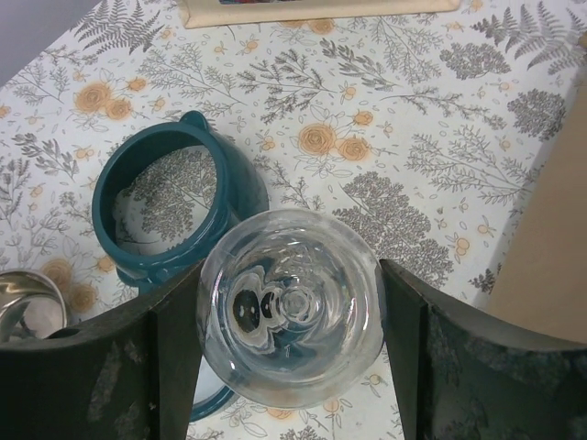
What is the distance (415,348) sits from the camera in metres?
0.101

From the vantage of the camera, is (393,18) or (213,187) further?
(393,18)

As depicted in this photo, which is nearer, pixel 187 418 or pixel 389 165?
pixel 187 418

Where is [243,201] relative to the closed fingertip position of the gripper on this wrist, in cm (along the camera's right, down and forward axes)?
(-4.3, -3.8, 15.3)

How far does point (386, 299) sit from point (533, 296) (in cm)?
15.9

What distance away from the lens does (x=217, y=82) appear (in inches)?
16.53

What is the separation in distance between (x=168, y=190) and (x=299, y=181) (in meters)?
0.139

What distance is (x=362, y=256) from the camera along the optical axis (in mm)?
123

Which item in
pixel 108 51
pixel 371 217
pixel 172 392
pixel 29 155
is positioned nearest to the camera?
pixel 172 392

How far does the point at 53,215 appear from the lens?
38.2cm

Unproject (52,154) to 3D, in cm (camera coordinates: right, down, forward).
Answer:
(-28.1, -8.0, 40.9)

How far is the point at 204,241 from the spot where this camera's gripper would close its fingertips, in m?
0.148

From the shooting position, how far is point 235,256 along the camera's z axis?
12.2cm

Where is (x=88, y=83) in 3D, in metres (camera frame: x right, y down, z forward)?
(-0.258, -0.173, 0.439)

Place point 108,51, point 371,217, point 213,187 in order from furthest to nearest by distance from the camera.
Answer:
point 108,51 > point 213,187 > point 371,217

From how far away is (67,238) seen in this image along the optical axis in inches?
14.61

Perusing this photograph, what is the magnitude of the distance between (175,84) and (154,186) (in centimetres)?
13.3

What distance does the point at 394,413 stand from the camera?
0.951 ft

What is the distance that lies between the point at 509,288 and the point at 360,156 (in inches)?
7.19

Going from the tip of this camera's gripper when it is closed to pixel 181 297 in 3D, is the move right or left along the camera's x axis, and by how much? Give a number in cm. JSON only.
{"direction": "left", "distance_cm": 3.4}

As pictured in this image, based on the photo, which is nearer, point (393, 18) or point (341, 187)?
point (341, 187)

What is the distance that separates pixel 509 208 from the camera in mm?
337

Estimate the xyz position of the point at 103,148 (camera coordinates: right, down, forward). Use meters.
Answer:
(-0.220, -0.086, 0.405)

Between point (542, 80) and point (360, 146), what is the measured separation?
209 millimetres

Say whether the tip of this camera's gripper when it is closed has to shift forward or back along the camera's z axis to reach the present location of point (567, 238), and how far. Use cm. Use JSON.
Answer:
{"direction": "forward", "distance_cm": 8.8}

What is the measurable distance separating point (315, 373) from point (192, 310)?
0.149ft

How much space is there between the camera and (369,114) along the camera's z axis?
386mm
